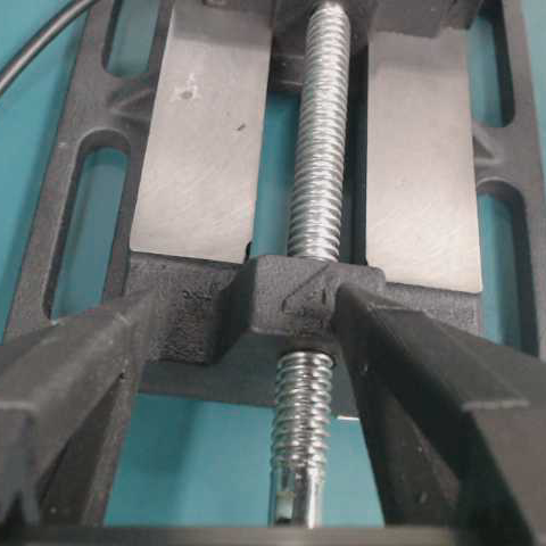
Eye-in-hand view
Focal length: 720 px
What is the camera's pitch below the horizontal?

63°.

